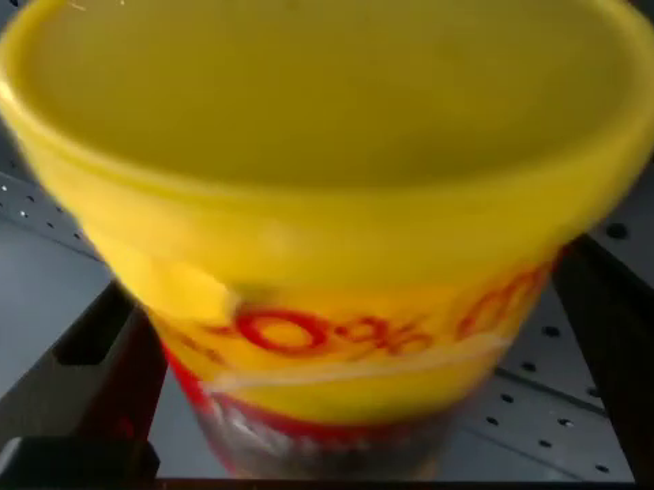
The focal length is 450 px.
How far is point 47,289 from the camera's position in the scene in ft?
0.962

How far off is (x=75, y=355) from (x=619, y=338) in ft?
0.334

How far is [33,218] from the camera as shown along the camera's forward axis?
304 mm

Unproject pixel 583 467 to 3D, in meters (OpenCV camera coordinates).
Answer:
(0.118, 0.102, 0.198)

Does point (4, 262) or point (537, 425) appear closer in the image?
point (537, 425)

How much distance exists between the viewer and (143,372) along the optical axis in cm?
8.7

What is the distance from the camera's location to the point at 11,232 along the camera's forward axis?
32.0cm

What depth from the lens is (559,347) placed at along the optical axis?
15.6cm

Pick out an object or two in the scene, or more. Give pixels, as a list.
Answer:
- yellow lid (345, 204)

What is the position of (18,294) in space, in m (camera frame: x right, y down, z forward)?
(-0.198, 0.032, 0.292)

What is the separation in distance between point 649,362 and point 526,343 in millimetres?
89

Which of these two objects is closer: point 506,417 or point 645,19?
point 645,19

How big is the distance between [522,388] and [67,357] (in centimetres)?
16.8

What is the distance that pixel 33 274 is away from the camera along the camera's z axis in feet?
0.985

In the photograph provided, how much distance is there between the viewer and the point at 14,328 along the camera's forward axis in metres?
0.279

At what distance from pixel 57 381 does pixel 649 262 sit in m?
0.140

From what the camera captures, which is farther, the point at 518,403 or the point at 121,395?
the point at 518,403

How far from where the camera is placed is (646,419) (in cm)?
7.8
